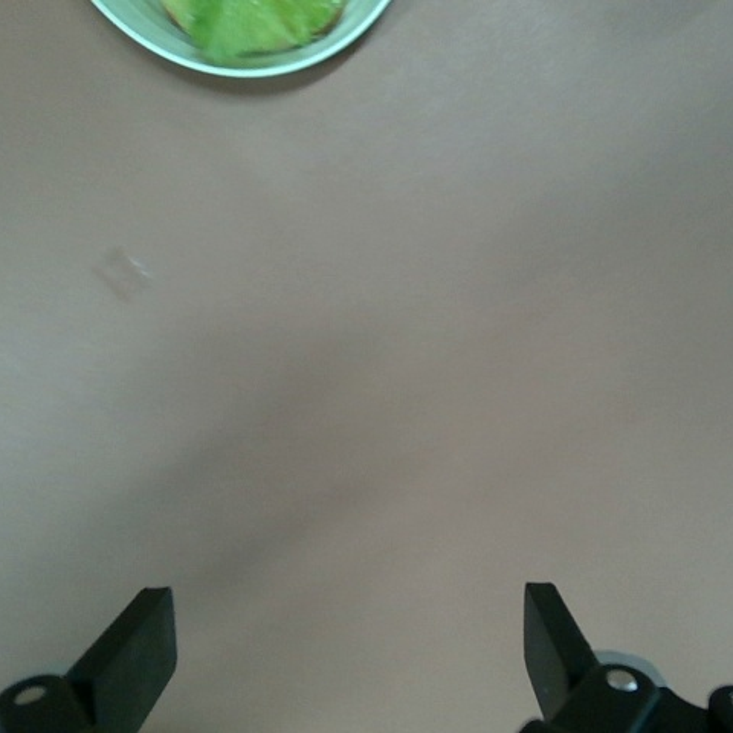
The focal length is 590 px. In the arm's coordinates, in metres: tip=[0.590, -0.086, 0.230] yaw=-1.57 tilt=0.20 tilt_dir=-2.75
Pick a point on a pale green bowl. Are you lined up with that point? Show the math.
Pale green bowl: at (165, 37)
Going straight down, the gripper lands at: (345, 369)
Offset right in the picture: about -0.091 m
Offset up in the picture: about 0.196 m
Picture right, in the arm's axes = (cos(yaw), sin(yaw)) = (cos(-1.57), sin(-1.57)) = (0.001, -1.000)
Picture up, in the arm's axes = (-sin(yaw), cos(yaw)) = (1.000, 0.001)
Move = offset right * picture right + offset up * picture up = -0.091 * (0.001, -1.000) + 0.196 * (1.000, 0.001) = (0.196, 0.091) m
New position = tip + move = (0.590, -0.086) + (0.196, 0.091) = (0.786, 0.005) m
Distance to move = sqrt(0.196^2 + 0.091^2) = 0.216 m
Lined up (within 0.02 m)? 0.216 >= 0.02, so no
